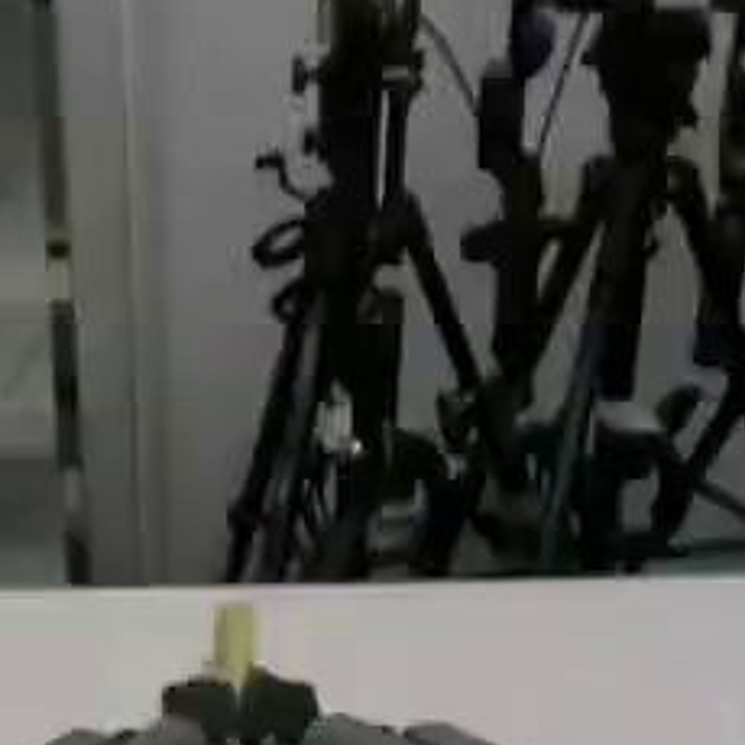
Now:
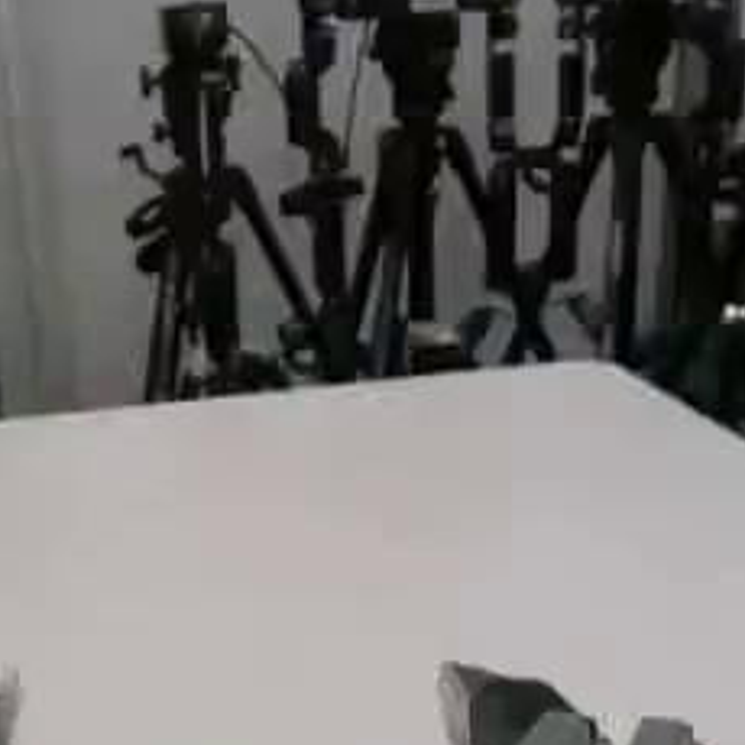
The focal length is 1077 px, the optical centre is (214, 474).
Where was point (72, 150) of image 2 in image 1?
[187, 152]
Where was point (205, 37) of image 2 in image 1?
[395, 20]
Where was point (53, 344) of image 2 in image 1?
[150, 389]
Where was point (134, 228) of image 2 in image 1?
[263, 255]
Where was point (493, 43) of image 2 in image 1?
[741, 55]
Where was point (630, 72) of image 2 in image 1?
out of view
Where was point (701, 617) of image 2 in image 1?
out of view
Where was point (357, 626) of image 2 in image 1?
out of view
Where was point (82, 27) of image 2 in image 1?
[216, 7]
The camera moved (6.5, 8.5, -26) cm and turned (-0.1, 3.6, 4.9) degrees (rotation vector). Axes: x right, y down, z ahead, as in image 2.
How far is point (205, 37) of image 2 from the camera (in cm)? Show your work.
In image 1: (395, 20)
Lens distortion: small
Corrected for the turn = (395, 20) rotated by (0.1, -3.6, -4.9) degrees = (287, 10)
Parallax in x = 287 − 205 = 82 px
Pixels from centre = 287 − 214 = 73 px
Depth = (focal length × move right − pixels from centre × move ahead) ÷ parallax = (1077 × 6.5 − 73 × (-26)) ÷ 82 = (7000.5 − (-1898)) ÷ 82 = 8898.5 ÷ 82 = 108.5 cm
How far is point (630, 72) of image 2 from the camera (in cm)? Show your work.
In image 1: out of view, so can't triangulate
Depth ≈ 125.7 cm
